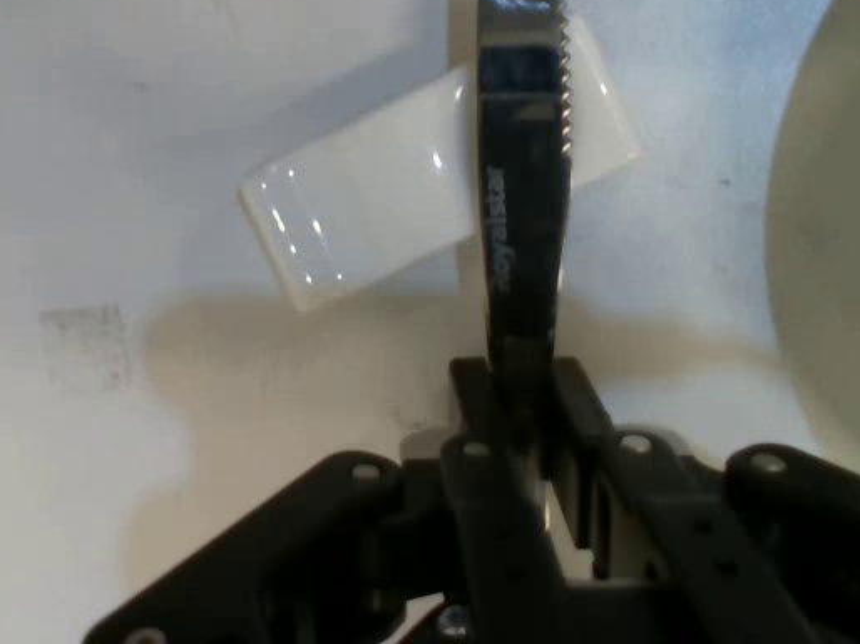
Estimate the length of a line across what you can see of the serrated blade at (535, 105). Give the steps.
Real size ≈ 1.4 cm
Opposite edges: (479, 107), (568, 105)
Size in the image = √((568 - 479)² + (107 - 105)²) = 89 px
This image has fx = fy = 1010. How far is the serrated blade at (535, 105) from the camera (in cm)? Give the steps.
Depth = focal length × real size / size in the image = 1010 × 1.4 / 89 = 15.9 cm
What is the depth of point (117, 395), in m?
0.224
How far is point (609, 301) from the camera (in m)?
0.206
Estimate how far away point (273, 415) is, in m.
0.219
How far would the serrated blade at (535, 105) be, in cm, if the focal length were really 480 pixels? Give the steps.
Depth = focal length × real size / size in the image = 480 × 1.4 / 89 = 7.6 cm
